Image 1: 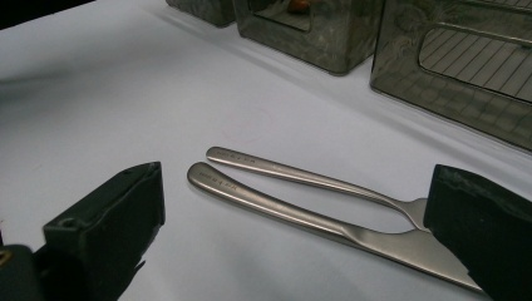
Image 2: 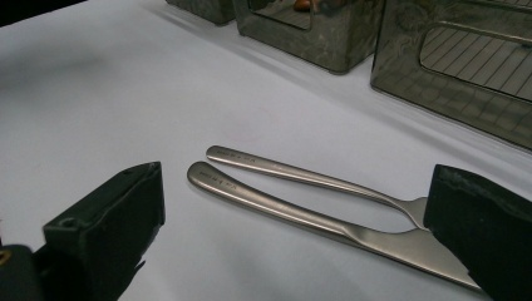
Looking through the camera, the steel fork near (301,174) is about 170 mm away.
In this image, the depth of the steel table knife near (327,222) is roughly 145 mm.
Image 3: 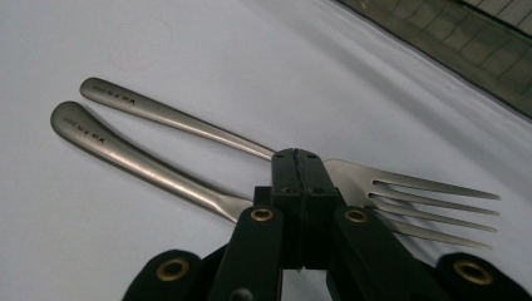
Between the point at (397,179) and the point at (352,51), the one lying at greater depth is the point at (352,51).
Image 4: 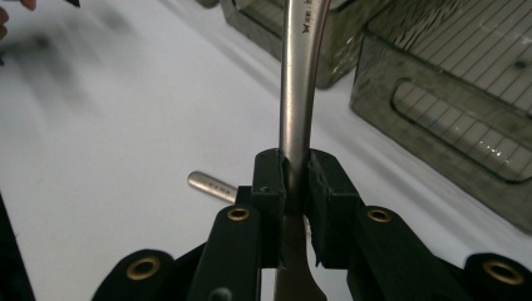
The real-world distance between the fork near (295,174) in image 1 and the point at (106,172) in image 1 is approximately 137 mm.
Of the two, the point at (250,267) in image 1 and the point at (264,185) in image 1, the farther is the point at (264,185) in image 1.
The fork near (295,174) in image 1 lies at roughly 171 mm from the camera.
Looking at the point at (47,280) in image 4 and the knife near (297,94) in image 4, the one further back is the point at (47,280) in image 4.
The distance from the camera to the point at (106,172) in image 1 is 197 mm.
